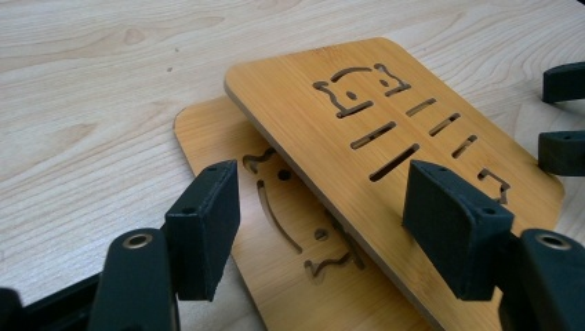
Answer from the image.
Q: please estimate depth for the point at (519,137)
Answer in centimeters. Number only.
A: 18.7
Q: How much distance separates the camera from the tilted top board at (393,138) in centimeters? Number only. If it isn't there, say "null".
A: 13.1
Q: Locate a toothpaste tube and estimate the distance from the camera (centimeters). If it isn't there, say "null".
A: null
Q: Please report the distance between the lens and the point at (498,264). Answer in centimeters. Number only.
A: 6.6
